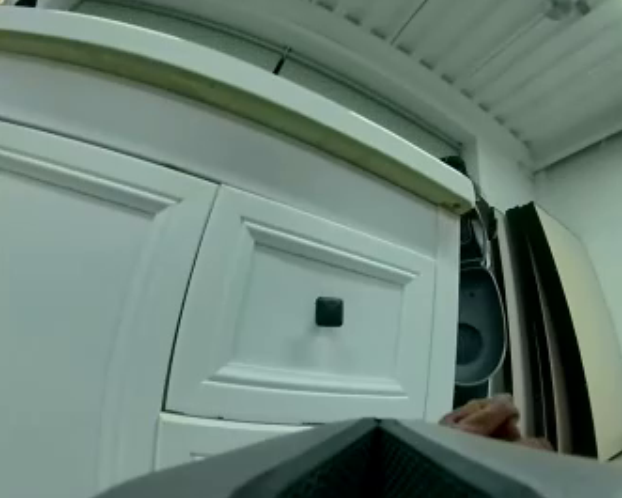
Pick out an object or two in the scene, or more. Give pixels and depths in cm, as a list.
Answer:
- cabinet (109,301): 23.9 cm

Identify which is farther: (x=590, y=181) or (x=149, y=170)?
(x=590, y=181)

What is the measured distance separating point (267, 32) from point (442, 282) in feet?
7.738

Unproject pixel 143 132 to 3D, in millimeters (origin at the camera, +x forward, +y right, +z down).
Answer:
(288, -183, -126)

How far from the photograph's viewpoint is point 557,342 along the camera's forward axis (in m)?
1.235

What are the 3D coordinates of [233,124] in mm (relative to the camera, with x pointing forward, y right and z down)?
(329, -94, -146)

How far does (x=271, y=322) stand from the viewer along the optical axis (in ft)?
0.936

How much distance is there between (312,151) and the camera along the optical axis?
358 millimetres

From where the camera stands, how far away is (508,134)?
2.291 m

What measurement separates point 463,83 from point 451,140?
1.693 feet

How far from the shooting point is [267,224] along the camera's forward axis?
30.5 centimetres

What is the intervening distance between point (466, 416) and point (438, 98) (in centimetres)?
255.8

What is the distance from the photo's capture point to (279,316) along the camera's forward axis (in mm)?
290

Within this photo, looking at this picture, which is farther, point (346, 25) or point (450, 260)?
point (346, 25)

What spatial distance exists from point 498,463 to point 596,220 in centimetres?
297.9

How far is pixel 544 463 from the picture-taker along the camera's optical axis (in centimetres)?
4.8

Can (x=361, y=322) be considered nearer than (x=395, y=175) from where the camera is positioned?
Yes

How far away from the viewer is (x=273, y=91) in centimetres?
31.6
